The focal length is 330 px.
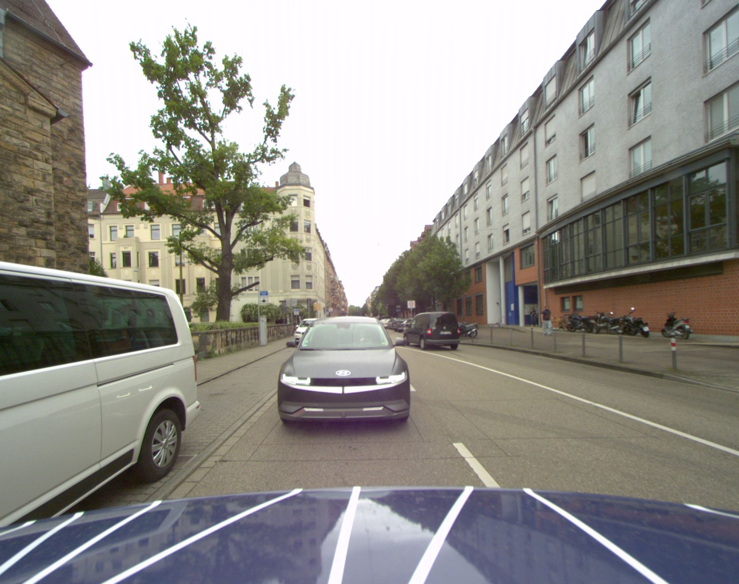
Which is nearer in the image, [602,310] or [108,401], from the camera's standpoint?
[108,401]

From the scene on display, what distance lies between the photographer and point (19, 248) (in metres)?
7.56

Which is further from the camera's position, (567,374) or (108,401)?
(567,374)

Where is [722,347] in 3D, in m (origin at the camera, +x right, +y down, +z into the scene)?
(12.15, 1.95, 11.79)

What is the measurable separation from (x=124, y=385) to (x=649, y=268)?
19.8 m

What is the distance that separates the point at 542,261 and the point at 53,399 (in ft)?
93.4

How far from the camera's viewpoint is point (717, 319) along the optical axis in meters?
13.6

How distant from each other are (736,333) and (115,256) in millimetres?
55844

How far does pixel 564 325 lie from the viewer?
2249cm

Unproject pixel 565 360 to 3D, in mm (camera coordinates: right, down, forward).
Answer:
(6890, 2447, 11819)

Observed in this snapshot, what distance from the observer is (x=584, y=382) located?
27.5ft

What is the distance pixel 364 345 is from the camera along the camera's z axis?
6.30m

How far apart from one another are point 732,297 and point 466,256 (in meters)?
30.6

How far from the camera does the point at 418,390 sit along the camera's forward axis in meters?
7.60

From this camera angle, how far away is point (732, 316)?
1303 cm

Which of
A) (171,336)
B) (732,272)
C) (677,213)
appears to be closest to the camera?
(171,336)

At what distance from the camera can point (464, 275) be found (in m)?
39.3

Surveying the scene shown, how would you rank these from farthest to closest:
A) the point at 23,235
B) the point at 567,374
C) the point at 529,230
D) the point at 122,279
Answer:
the point at 122,279 > the point at 529,230 > the point at 567,374 > the point at 23,235

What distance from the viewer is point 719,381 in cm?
767

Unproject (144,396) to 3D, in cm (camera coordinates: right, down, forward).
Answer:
(-206, 96, 289)

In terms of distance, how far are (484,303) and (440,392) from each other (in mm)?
31842

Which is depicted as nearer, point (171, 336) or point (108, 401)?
point (108, 401)

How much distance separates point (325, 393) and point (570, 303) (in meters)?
23.6
